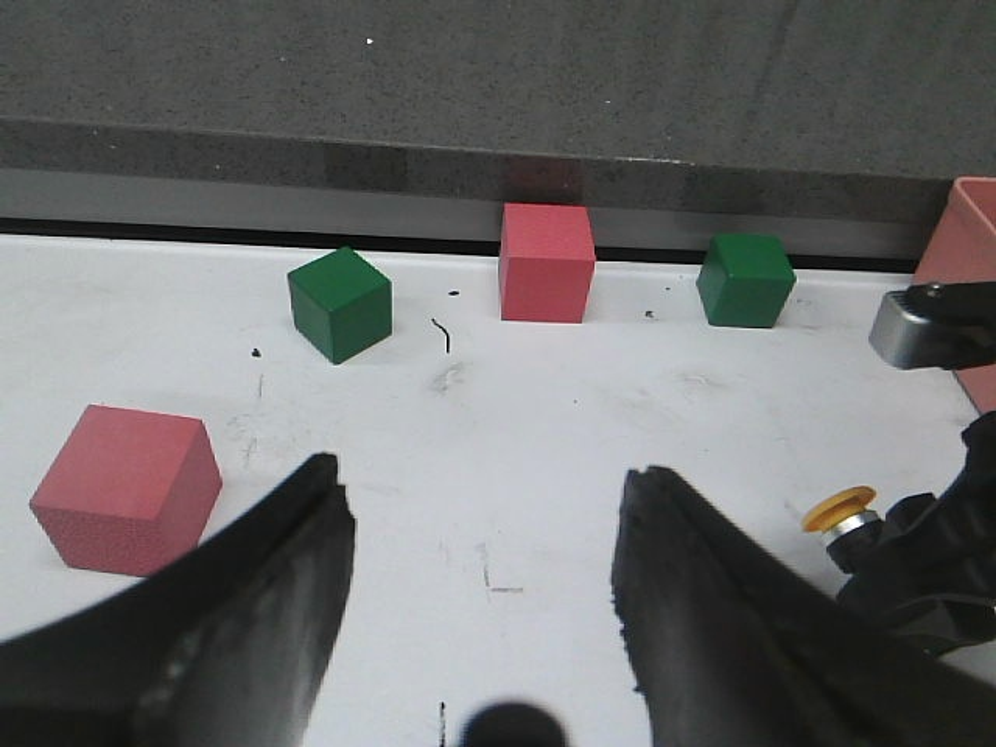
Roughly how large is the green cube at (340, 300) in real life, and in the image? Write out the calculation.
True span ≈ 6.6 cm
Endpoints: (320, 259), (365, 349)
Apparent span = √((365 − 320)² + (349 − 259)²) = 101 px
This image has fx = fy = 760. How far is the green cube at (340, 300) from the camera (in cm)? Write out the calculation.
Depth = focal length × true span / apparent span = 760 × 6.6 / 101 = 49.7 cm
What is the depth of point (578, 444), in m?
0.47
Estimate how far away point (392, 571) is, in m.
0.40
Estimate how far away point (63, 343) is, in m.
0.49
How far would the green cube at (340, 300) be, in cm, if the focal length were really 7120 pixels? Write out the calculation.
Depth = focal length × true span / apparent span = 7120 × 6.6 / 101 = 465.3 cm
